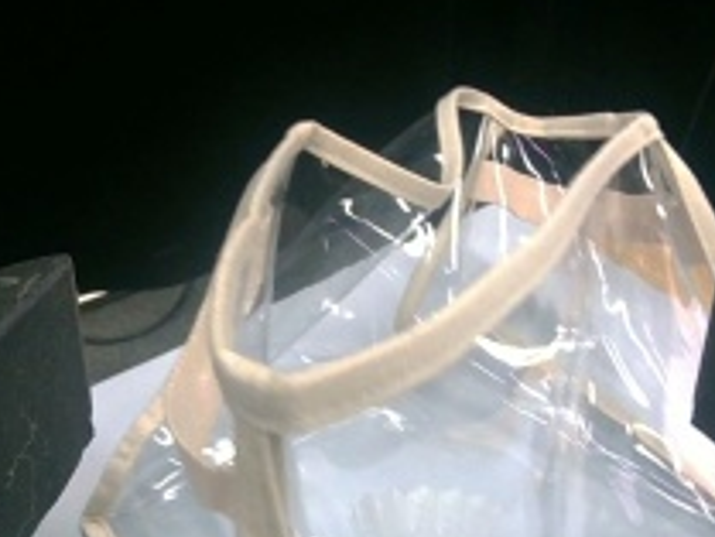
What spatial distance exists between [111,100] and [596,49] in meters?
0.97

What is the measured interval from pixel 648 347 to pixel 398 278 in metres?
0.15

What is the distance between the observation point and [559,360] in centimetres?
41.7

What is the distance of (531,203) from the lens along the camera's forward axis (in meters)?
0.42

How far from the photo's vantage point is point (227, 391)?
12.6 centimetres

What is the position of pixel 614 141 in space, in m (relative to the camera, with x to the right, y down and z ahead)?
(0.088, -0.043, 0.261)

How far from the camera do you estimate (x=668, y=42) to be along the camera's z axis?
1.34 meters

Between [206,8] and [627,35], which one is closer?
[206,8]

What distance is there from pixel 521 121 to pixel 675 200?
145 mm

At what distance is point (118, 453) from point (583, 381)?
0.804ft

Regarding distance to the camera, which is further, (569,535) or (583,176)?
(569,535)

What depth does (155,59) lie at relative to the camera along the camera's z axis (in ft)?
3.11

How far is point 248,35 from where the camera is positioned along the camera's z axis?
1.02 meters

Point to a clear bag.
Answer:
[576, 412]

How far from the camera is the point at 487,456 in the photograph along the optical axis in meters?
0.37

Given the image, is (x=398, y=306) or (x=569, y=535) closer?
(x=569, y=535)

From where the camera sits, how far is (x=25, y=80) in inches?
33.74

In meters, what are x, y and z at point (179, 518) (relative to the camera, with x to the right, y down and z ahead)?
(-0.085, 0.119, 0.346)
